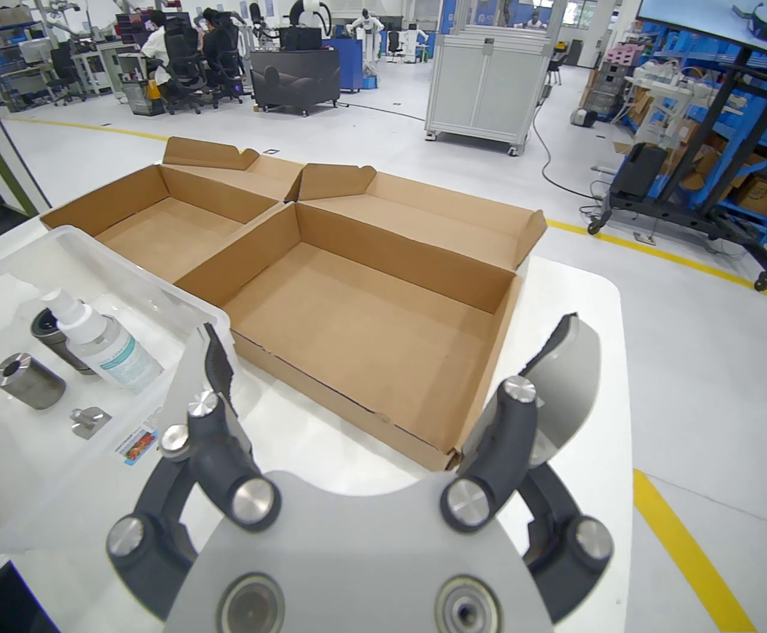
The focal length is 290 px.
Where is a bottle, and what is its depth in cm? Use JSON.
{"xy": [99, 341], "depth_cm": 22.3}
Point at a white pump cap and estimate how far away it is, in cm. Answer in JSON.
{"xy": [78, 319], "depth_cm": 20.8}
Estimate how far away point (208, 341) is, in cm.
10.2
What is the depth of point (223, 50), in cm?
360.6
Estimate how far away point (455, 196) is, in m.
0.536
